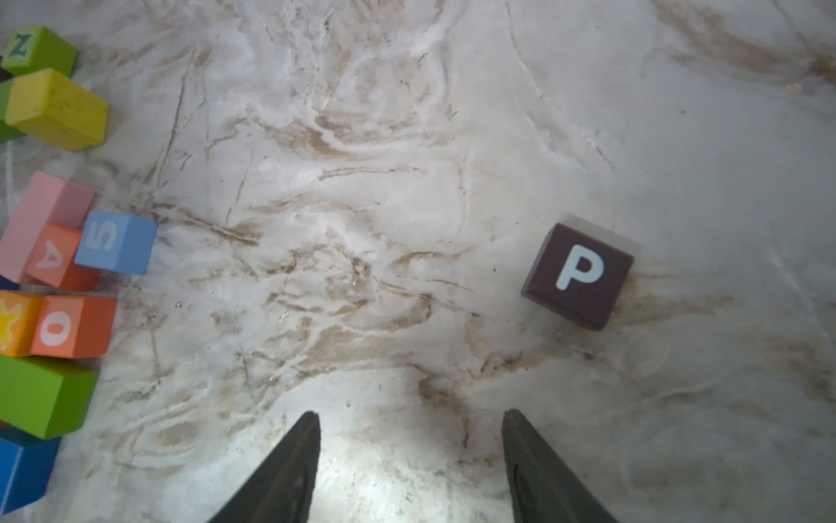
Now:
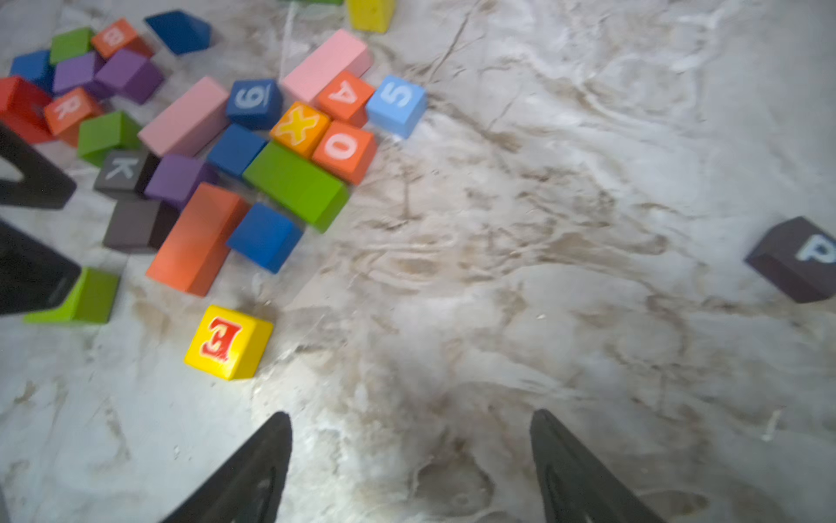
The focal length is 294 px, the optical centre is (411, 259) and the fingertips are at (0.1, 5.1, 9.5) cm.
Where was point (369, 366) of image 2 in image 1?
out of view
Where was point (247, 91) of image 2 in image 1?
out of view
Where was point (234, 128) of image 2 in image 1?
out of view
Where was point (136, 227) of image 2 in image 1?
out of view
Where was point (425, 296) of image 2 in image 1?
[191, 469]
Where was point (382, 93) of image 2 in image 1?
[88, 239]
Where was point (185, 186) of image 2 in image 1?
out of view
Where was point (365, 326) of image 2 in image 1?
out of view
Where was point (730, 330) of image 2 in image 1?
[516, 392]
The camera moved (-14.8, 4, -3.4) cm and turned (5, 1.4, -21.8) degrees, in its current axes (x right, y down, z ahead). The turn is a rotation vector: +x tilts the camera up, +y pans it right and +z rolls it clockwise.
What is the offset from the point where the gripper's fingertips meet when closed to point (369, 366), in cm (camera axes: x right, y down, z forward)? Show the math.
In image 1: out of view, so can't triangulate
Depth by eye ≈ 15.7 cm
Right of the camera ≈ -2.2 cm
Down from the camera ≈ 5.3 cm
Offset = (right, down, depth) - fingertips = (-2.2, 5.3, 15.7) - (0.1, 5.1, 9.5) = (-2.3, 0.2, 6.2) cm
Between the fingers? no
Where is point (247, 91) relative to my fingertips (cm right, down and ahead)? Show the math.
In image 1: out of view, so can't triangulate
Depth by eye ≈ 20.2 cm
Right of the camera ≈ -11.3 cm
Down from the camera ≈ -10.8 cm
Offset = (right, down, depth) - fingertips = (-11.3, -10.8, 20.2) - (0.1, 5.1, 9.5) = (-11.4, -15.9, 10.7) cm
Between the fingers? no
